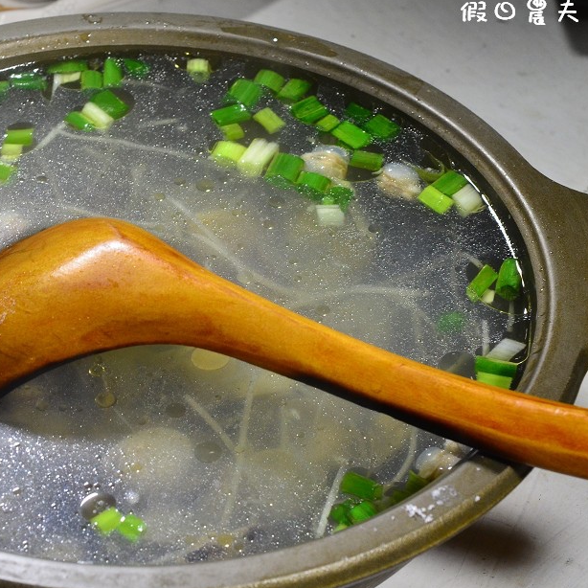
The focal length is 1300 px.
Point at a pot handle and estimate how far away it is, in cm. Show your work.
Location: (562, 285)
Endpoints: (556, 183), (568, 400)
Span in the image = sqrt((568 - 556)^2 + (400 - 183)^2) = 217 px
Physical span: about 6.1 cm
Distance = focal length * physical span / span in the image = 1300 * 6.1 / 217 = 36.5 cm
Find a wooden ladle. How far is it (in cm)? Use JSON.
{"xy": [215, 316], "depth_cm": 35.6}
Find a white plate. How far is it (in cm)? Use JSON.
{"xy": [0, 6], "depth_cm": 56.8}
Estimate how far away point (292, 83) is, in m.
0.427
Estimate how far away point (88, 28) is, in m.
0.425
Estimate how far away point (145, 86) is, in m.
0.432
